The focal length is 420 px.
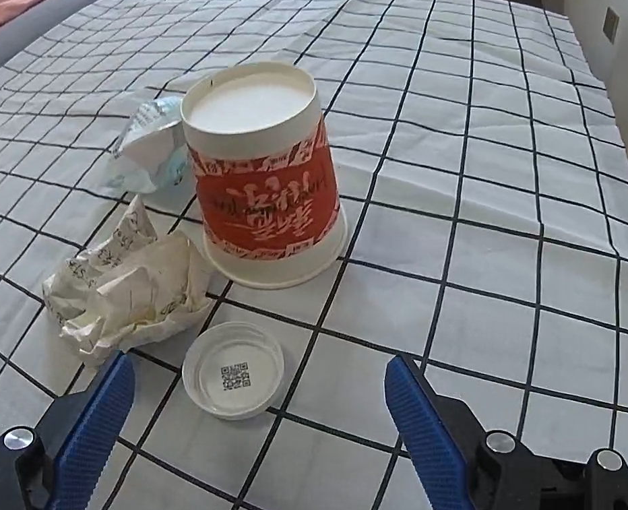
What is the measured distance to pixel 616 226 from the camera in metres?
0.193

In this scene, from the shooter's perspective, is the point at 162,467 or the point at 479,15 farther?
the point at 479,15

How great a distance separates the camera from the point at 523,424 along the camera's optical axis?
0.139m

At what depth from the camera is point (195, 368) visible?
0.522 ft

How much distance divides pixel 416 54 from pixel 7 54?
538mm

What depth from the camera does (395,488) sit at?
0.131 metres

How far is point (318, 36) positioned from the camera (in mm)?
344

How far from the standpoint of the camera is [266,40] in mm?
349

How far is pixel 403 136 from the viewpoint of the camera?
0.246 m

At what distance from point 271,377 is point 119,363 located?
0.073 meters

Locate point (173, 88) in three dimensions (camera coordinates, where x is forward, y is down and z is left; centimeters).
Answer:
(30.3, -13.6, 11.1)

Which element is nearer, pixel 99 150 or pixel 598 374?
pixel 598 374

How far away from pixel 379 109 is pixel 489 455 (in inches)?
9.36

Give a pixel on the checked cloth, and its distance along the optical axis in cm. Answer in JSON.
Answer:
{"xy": [463, 217], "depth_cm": 20.3}

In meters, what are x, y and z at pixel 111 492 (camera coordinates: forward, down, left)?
(0.131, 0.096, 0.078)

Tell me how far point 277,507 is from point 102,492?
7.2 centimetres

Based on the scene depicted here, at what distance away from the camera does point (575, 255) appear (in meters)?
0.183

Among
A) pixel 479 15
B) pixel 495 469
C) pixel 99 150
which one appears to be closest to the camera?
pixel 495 469
